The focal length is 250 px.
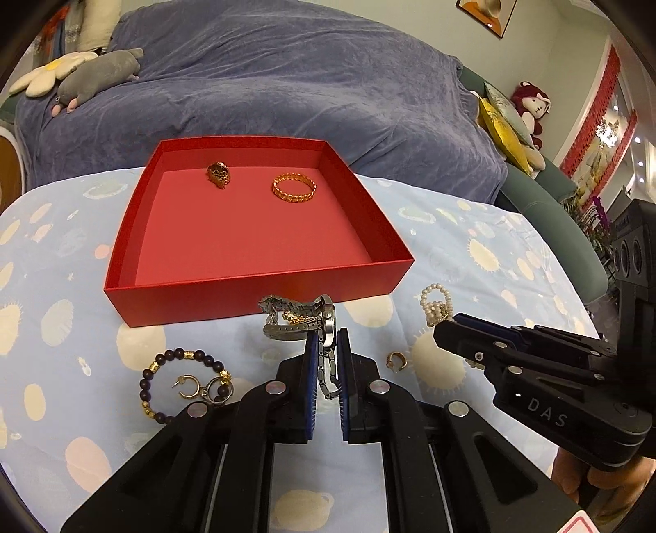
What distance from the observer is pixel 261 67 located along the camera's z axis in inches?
30.09

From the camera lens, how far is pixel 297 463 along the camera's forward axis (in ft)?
0.433

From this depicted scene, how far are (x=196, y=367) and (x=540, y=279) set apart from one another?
576 mm

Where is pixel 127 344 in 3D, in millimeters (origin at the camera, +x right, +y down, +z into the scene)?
(-154, 52, 144)

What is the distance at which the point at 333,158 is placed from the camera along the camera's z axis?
0.323m

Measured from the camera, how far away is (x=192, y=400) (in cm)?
13.9

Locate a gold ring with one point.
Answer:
[218, 173]

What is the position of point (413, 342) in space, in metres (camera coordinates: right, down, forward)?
(0.077, 0.061, 0.218)

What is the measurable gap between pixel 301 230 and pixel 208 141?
18.3 cm

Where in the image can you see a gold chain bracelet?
(294, 187)

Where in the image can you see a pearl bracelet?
(436, 304)

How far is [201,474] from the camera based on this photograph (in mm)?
45

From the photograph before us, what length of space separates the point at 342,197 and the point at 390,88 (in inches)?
41.52

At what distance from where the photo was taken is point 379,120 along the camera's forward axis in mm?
759

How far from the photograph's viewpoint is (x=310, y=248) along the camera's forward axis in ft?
0.845

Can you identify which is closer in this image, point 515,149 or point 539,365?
point 539,365

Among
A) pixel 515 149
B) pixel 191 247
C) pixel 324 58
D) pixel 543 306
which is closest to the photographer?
pixel 191 247

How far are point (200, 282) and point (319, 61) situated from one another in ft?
3.821

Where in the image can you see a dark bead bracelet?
[148, 376]

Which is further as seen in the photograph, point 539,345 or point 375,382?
point 539,345

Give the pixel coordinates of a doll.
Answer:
[529, 107]

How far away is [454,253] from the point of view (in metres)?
0.324

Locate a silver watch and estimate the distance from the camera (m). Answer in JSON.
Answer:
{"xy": [301, 318], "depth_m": 0.130}
